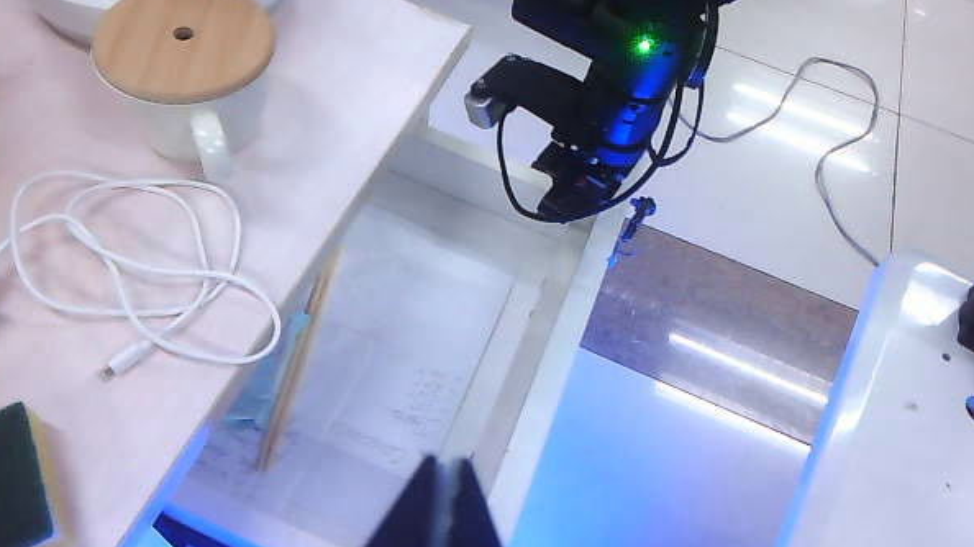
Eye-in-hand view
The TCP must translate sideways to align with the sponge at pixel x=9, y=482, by 9.0 inches to the left.
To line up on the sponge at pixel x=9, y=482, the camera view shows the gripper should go down.
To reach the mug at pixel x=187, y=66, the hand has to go left.
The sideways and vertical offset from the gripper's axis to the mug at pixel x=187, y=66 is 7.6 inches to the left and 3.2 inches down.
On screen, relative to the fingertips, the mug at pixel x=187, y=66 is higher.
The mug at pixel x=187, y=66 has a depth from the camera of 17.7 inches.
